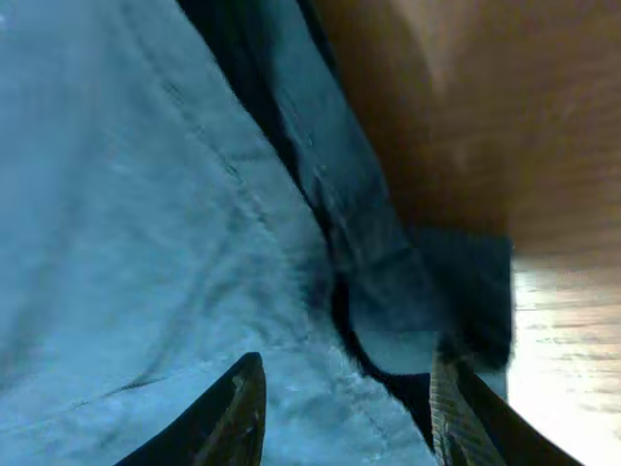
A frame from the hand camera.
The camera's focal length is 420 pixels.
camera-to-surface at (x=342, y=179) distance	12.1 cm
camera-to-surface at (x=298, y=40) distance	11.3 cm
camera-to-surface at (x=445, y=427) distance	8.6 cm
